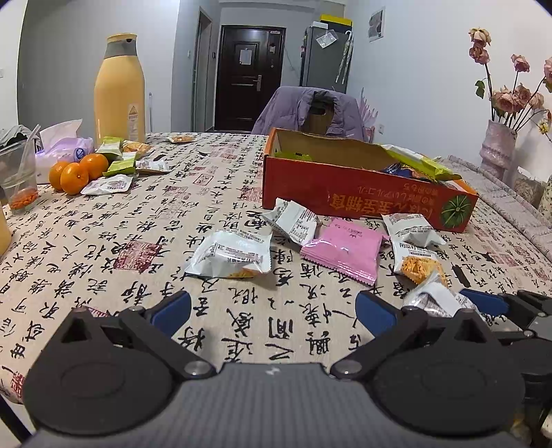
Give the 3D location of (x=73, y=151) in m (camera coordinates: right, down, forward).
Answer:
(-0.398, -0.155, 0.380)

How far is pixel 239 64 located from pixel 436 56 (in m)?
3.878

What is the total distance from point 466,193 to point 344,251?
23.6 centimetres

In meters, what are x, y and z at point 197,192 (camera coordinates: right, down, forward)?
(-0.111, -0.055, 0.359)

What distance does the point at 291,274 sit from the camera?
0.229 metres

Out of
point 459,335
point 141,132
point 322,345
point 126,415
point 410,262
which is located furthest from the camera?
point 141,132

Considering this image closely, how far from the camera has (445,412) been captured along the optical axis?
0.115 ft

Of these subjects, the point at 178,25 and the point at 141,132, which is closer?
the point at 141,132

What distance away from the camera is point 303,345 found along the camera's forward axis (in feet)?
0.540

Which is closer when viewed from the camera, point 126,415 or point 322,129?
point 126,415

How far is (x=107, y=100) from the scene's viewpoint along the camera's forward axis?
0.462 m

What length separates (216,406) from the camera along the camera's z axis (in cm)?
4.5

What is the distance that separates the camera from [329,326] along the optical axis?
0.594ft

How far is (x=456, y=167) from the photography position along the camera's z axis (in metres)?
0.759

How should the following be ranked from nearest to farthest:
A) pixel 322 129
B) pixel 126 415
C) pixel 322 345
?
pixel 126 415 < pixel 322 345 < pixel 322 129

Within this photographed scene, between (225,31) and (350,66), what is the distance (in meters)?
2.619

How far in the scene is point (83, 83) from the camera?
2057 millimetres

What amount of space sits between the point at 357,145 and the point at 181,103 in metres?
2.928

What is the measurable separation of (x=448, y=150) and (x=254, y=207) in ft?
4.054

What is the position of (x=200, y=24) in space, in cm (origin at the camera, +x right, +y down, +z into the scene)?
(-107.7, -298.9, 276.6)

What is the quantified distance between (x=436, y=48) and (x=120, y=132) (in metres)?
1.629

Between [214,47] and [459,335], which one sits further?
[214,47]

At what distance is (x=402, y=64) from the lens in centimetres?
142.9
